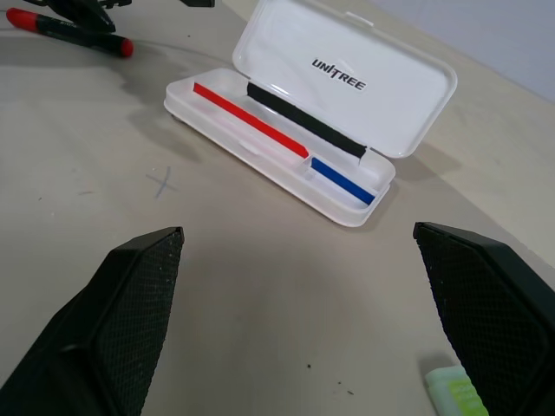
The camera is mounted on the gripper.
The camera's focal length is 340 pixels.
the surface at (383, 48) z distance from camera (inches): 9.6
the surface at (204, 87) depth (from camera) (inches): 11.5
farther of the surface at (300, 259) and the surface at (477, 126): surface at (477, 126)
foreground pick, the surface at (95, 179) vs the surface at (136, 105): surface at (95, 179)
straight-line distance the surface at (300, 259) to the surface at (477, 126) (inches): 13.3
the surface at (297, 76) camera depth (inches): 11.2
